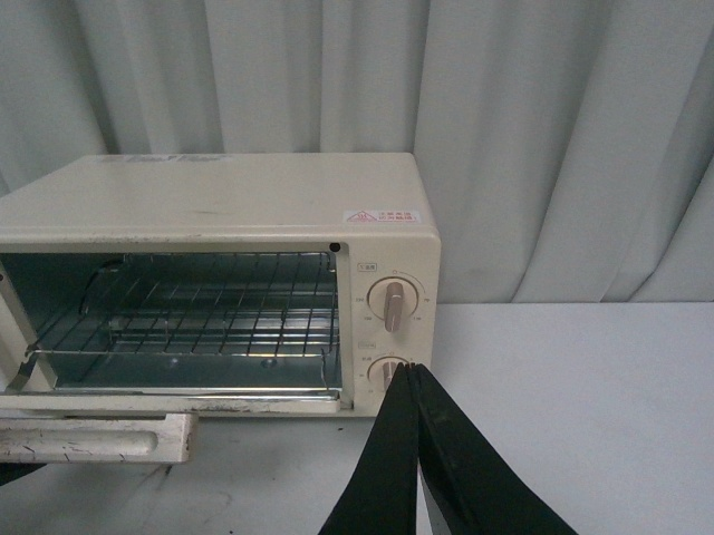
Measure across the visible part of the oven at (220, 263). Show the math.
Physical size ≈ 25.4 cm
Endpoints: (220, 155), (220, 415)
Apparent size = 415 − 155 = 260 px
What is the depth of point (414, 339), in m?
0.342
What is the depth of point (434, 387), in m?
0.087
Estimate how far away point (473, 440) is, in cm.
7.3
